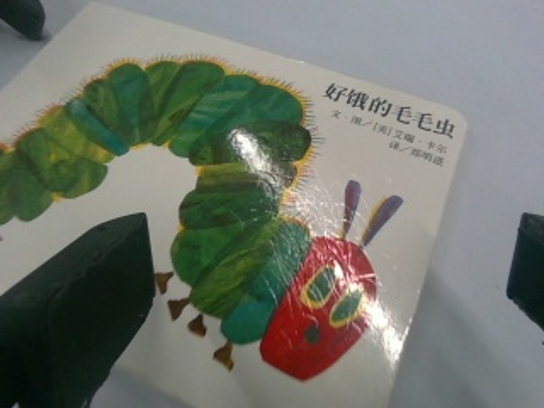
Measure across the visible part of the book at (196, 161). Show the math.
Physical span: about 13.2 cm
Edges: (134, 376), (231, 41)
Span in the image = sqrt((231 - 134)^2 + (376 - 41)^2) = 349 px
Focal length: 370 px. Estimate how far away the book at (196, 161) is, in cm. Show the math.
Depth = focal length * physical span / span in the image = 370 * 13.2 / 349 = 14.0 cm
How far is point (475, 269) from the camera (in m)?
0.124
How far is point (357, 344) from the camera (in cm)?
10.7
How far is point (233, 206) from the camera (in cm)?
12.6
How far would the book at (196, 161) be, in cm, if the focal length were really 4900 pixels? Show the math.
Depth = focal length * physical span / span in the image = 4900 * 13.2 / 349 = 185.3 cm
